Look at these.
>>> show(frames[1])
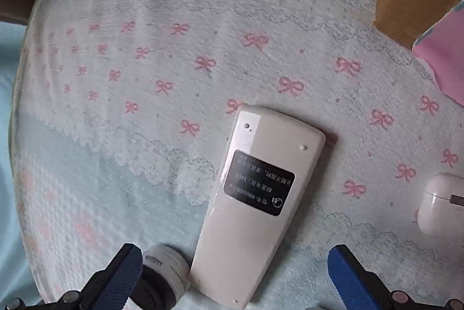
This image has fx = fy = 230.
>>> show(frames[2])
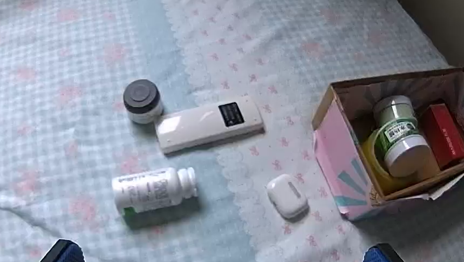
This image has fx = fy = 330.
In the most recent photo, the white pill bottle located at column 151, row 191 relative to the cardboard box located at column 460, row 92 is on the left.
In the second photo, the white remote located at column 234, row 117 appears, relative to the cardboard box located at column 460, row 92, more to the left.
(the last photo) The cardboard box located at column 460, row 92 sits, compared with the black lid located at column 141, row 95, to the right in the photo.
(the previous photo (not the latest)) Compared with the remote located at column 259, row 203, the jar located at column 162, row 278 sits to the left in the photo.
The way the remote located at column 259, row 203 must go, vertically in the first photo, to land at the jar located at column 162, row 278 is down.
